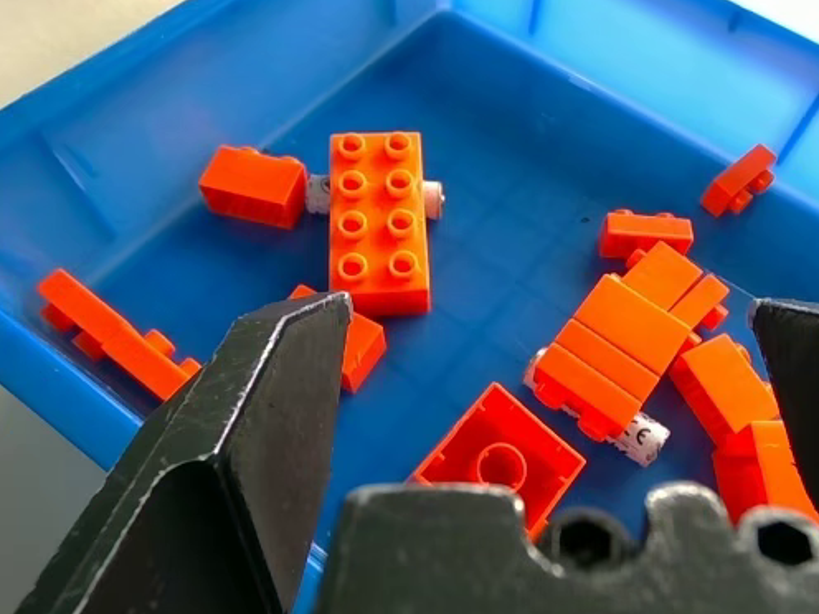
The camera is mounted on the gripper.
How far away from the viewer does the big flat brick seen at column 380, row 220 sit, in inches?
About 8.0 inches from the camera.
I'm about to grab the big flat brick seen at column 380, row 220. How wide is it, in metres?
Around 0.029 metres, I'd say.
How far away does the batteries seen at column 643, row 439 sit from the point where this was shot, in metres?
About 0.185 metres.
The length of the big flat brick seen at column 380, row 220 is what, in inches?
My estimate is 2.4 inches.
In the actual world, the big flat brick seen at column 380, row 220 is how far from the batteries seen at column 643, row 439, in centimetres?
10.2 centimetres
